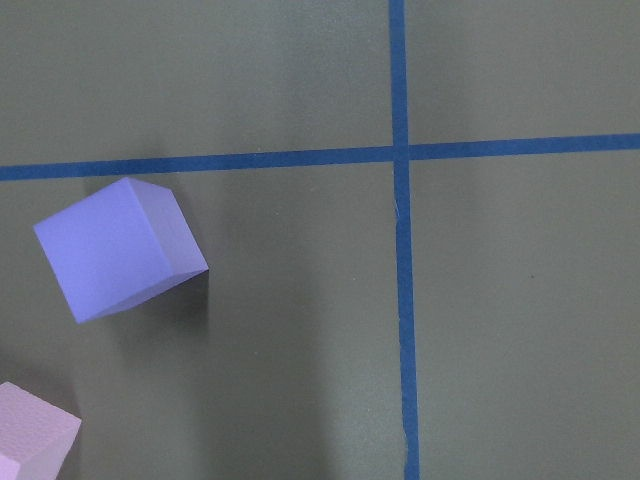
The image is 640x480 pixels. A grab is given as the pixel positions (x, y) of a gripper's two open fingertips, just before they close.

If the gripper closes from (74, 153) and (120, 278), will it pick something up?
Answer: No

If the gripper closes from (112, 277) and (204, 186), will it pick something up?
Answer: No

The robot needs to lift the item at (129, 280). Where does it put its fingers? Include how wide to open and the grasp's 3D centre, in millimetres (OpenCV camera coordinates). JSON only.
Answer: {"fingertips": [[103, 181], [150, 315]], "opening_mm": 89, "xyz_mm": [-120, 6, 287]}

